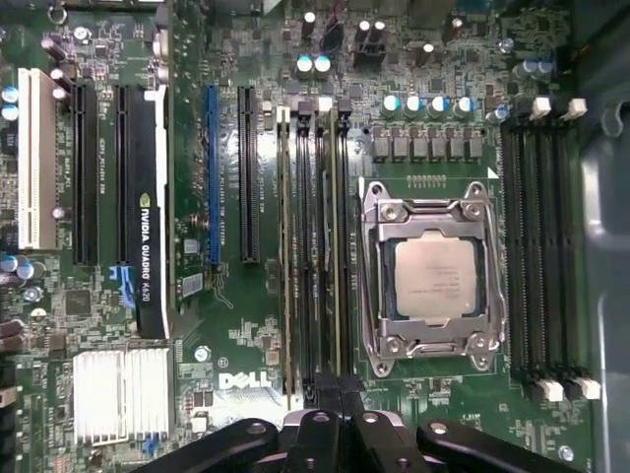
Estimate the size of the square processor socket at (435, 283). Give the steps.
Real size ~ 4.9 cm
Edge pixels: (435, 231), (435, 324)
Size in the image = 324 - 231 = 93 px
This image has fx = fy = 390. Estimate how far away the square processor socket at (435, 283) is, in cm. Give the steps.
Distance = focal length * real size / size in the image = 390 * 4.9 / 93 = 20.5 cm
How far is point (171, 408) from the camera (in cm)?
19.3
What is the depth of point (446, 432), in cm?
10.6
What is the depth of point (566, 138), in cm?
21.6
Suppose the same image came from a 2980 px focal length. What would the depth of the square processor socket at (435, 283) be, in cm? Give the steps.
Distance = focal length * real size / size in the image = 2980 * 4.9 / 93 = 157.0 cm
